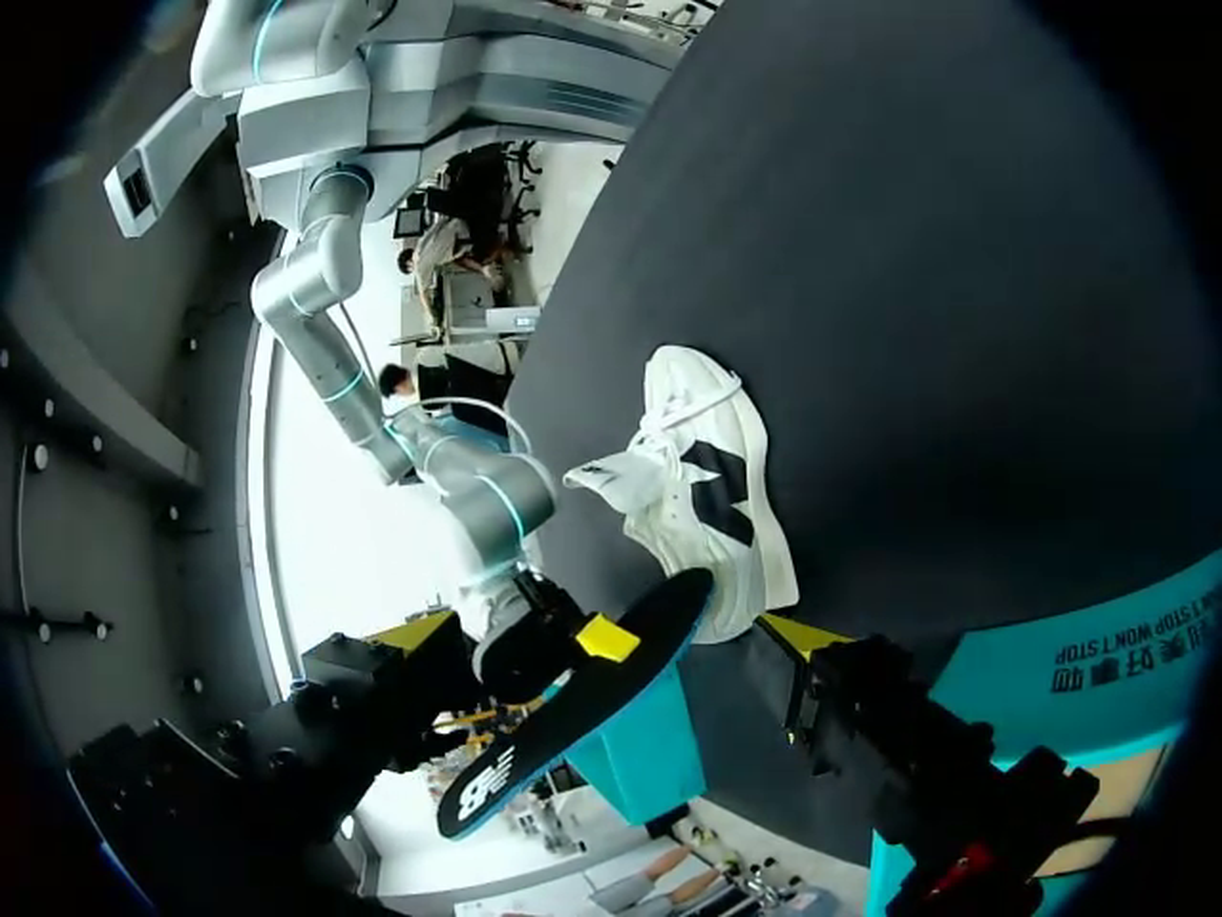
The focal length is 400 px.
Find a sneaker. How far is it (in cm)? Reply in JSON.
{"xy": [690, 491], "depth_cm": 32.7}
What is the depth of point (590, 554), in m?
0.764
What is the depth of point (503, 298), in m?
3.741
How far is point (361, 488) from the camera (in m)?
2.902
